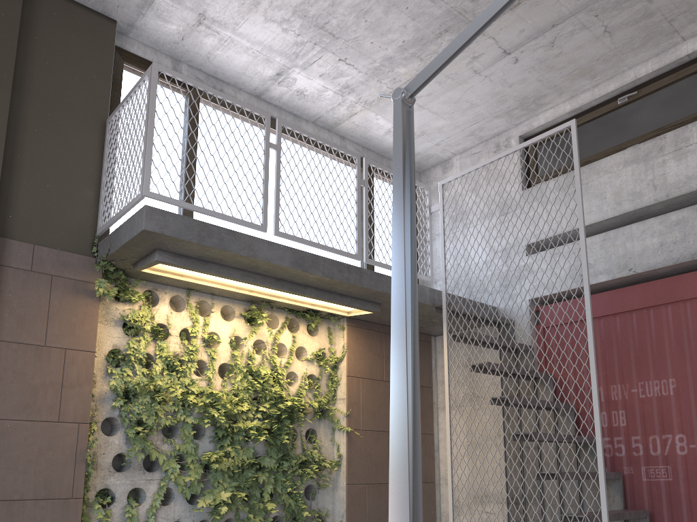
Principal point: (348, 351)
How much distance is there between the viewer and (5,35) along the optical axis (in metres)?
4.04

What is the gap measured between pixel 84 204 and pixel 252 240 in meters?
1.28

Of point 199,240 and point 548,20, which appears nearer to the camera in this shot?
point 199,240

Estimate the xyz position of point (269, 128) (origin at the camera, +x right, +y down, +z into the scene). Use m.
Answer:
(-0.59, -1.66, 4.43)

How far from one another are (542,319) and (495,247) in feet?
3.07

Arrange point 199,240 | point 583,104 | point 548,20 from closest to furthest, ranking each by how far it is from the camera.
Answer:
point 199,240 → point 548,20 → point 583,104

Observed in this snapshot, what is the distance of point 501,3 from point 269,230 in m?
4.18

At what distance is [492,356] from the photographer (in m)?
6.01

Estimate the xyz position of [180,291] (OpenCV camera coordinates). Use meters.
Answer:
(-1.37, -0.49, 4.87)

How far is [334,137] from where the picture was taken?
629cm

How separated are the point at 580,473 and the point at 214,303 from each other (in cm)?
322

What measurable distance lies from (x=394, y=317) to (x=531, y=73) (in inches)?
184

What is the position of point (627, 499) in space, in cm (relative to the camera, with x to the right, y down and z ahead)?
(231, 123, 494)

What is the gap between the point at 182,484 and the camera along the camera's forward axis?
181 inches

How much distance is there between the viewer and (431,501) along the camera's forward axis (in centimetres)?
616

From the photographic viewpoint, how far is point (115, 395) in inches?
173

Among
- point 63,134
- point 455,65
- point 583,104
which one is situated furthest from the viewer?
point 583,104

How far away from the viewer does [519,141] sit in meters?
6.11

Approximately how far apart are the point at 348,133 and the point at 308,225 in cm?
120

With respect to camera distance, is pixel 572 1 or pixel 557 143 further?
pixel 557 143

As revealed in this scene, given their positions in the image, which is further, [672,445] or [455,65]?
[455,65]

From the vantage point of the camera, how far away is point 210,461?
462cm

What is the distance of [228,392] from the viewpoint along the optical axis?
500 centimetres
